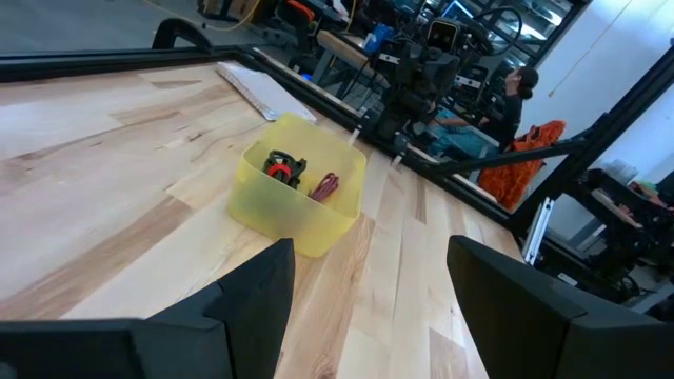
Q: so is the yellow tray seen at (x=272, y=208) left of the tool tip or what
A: yes
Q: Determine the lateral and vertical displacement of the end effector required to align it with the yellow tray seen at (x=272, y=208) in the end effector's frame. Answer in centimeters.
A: left 7.6 centimeters; down 7.1 centimeters
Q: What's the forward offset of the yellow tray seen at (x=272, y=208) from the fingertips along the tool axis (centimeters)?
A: approx. 20.6 centimeters
